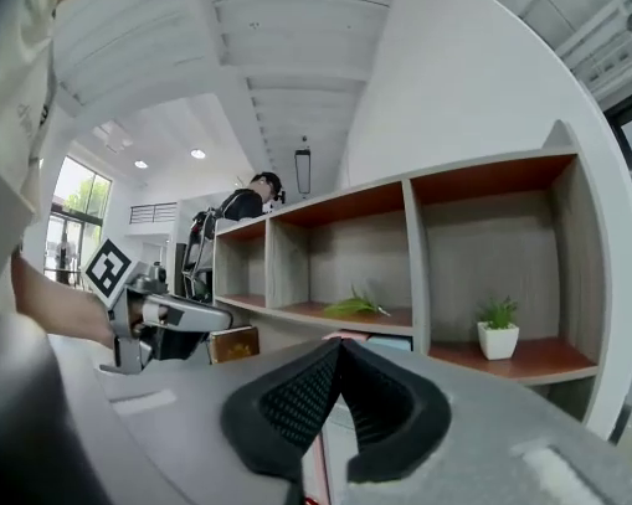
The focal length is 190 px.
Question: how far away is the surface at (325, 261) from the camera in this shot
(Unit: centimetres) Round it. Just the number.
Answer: 48

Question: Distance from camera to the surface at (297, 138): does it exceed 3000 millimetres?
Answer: nope

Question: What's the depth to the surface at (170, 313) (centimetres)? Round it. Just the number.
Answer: 18

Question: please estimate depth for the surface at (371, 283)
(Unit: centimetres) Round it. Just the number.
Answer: 39

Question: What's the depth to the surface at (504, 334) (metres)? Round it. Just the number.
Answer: 0.17

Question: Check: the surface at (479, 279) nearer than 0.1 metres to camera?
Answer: nope

